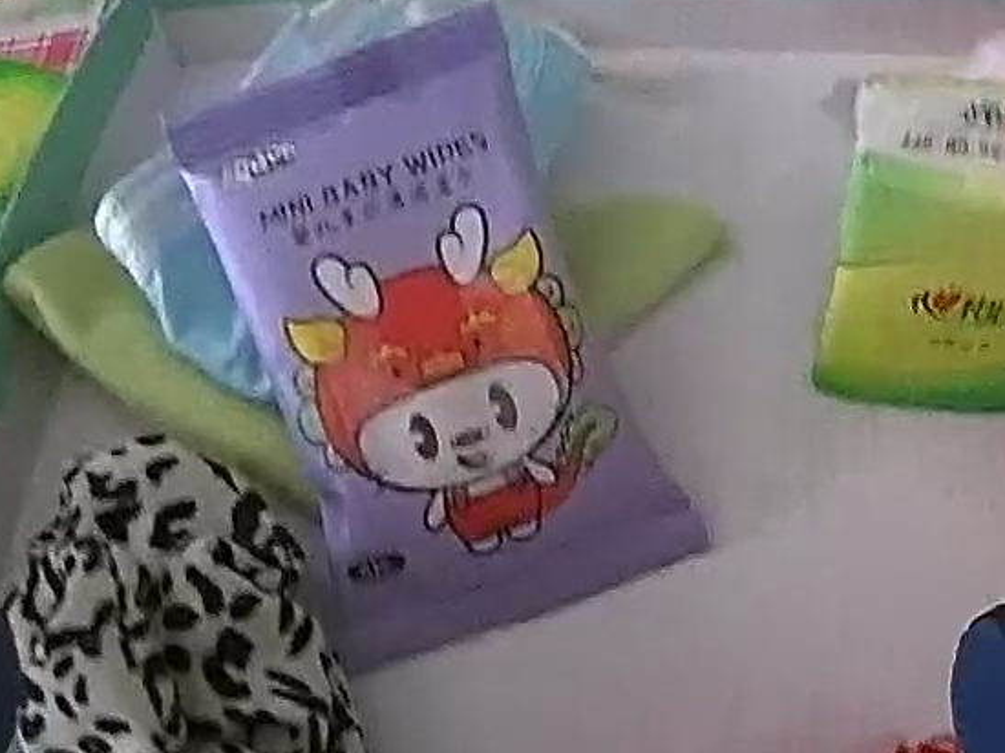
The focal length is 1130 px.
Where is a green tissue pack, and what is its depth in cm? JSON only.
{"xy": [978, 249], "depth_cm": 15.3}
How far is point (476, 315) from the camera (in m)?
0.18
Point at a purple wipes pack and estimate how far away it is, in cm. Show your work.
Position in the image: (430, 377)
Endpoints: (269, 372), (568, 264)
Apparent size = √((568 - 269)² + (372 - 264)²) = 318 px
Real size ≈ 5.1 cm
Distance = focal length · real size / apparent size = 1130 · 5.1 / 318 = 18.1 cm
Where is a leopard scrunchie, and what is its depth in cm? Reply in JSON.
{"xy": [183, 742], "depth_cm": 14.9}
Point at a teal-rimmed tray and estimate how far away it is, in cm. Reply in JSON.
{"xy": [19, 340], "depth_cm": 21.1}
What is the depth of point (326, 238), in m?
0.18
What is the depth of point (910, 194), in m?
0.15
